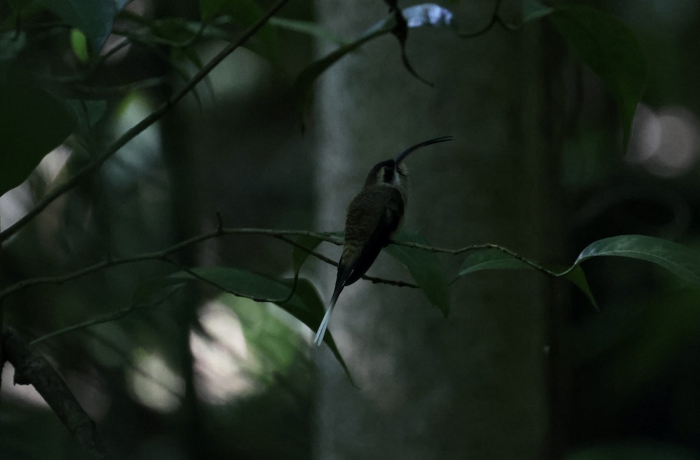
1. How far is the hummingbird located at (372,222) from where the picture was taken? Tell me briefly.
695 mm from the camera.
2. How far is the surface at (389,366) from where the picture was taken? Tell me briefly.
949 mm from the camera.
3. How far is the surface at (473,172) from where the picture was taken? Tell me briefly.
938 mm from the camera.
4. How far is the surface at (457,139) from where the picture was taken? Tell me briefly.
940 mm from the camera.
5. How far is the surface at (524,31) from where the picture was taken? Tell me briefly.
992 mm from the camera.
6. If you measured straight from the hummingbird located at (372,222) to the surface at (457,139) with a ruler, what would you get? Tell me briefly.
Close to 268 mm.
